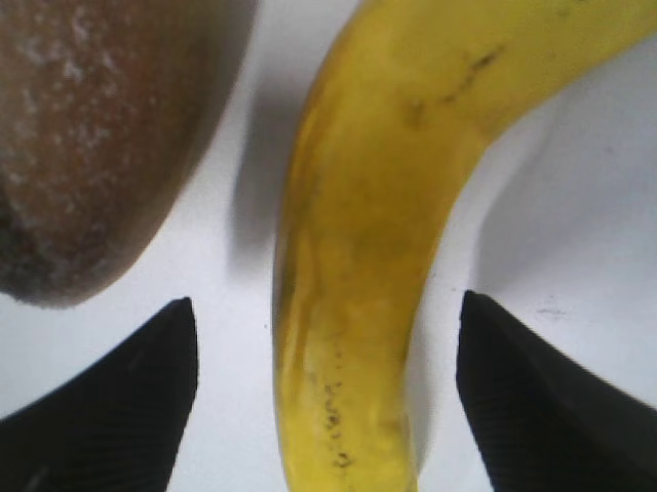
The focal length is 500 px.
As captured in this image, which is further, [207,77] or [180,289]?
[180,289]

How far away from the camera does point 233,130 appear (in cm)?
13.1

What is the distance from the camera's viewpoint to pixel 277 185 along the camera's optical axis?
0.442 ft

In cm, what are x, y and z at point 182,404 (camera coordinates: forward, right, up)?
(10.9, -3.2, -3.8)

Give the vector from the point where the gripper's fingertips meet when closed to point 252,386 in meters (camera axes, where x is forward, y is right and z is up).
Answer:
(0.044, -0.025, -0.027)

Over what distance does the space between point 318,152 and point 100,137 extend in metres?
0.036

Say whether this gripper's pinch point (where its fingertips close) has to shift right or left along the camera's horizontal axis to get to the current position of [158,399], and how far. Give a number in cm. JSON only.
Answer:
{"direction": "left", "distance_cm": 3.2}

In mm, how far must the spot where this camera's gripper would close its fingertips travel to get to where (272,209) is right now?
38

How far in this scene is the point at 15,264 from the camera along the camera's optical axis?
0.288 feet

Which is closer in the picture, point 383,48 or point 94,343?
point 383,48

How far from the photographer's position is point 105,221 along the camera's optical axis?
0.294 feet

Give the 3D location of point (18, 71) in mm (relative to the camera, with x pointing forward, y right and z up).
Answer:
(70, -43, 22)

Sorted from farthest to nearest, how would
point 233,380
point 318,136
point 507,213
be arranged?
point 233,380, point 507,213, point 318,136

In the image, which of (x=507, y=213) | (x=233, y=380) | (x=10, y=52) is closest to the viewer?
(x=10, y=52)

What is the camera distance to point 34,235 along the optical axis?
0.277ft

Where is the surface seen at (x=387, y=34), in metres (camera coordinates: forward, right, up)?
(0.083, 0.009, 0.032)

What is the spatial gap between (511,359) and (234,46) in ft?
0.305

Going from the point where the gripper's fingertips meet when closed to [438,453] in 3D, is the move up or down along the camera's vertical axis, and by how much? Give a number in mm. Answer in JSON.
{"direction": "down", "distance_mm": 46}

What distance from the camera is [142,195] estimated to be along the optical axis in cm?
9.3

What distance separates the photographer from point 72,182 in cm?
8.1

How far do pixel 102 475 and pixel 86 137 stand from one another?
0.050m

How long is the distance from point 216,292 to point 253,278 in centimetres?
1.4

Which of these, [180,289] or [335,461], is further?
[180,289]

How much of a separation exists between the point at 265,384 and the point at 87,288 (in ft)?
0.257

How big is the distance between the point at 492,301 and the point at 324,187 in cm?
5.0

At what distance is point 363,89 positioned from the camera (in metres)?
0.086

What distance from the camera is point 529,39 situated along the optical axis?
8.3cm
